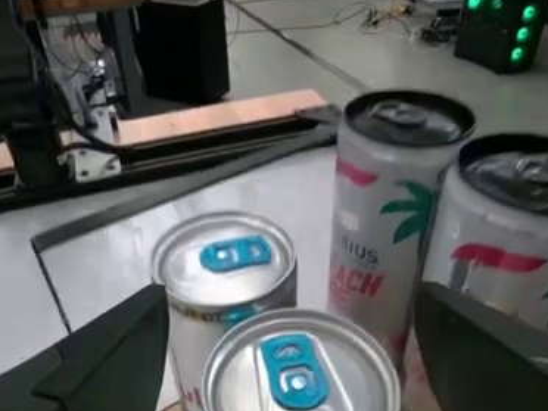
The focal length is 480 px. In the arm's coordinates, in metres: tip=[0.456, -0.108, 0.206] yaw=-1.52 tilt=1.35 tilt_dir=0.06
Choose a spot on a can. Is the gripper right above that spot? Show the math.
Can: pixel (301, 376)
Going straight down, the gripper lands at: (290, 393)
Offset right in the picture ≈ 0.003 m
Offset up in the picture ≈ 0.005 m
Picture right, in the arm's axes = (cos(yaw), sin(yaw)) = (cos(-1.52), sin(-1.52)) = (0.051, -0.999)
Picture up, in the arm's axes = (-sin(yaw), cos(yaw)) = (0.999, 0.051)
Move = offset right × picture right + offset up × picture up = 0.003 × (0.051, -0.999) + 0.005 × (0.999, 0.051) = (0.005, -0.003) m
Goal = tip + move = (0.456, -0.108) + (0.005, -0.003) = (0.461, -0.111) m
Length of the move = √(0.005² + (-0.003)²) = 0.006 m
Lined up (within 0.02 m)? 0.006 < 0.02, so yes
